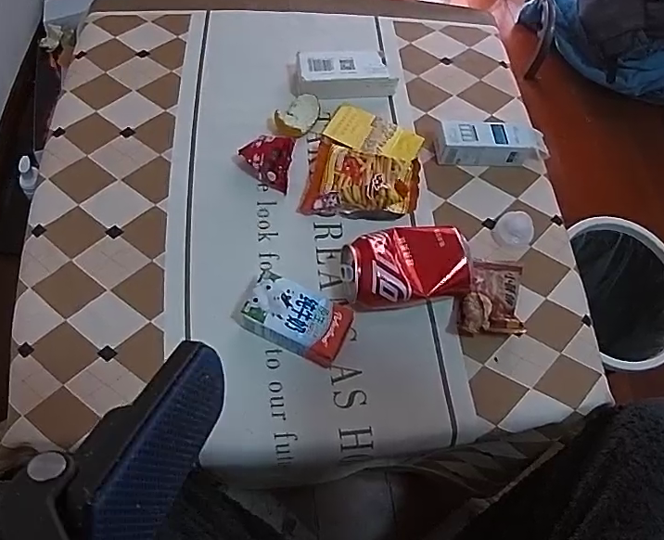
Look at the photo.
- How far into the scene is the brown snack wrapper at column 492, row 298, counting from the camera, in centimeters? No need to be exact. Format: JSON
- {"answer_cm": 53}
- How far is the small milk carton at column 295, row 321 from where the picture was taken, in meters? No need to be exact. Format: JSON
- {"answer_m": 0.48}
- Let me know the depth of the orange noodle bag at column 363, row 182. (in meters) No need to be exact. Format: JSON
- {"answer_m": 0.57}
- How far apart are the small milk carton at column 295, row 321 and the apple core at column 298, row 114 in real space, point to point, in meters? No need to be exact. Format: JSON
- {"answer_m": 0.25}
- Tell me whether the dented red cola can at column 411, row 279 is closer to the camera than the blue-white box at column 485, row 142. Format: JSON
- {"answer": true}
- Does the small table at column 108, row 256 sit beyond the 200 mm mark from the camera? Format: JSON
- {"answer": true}
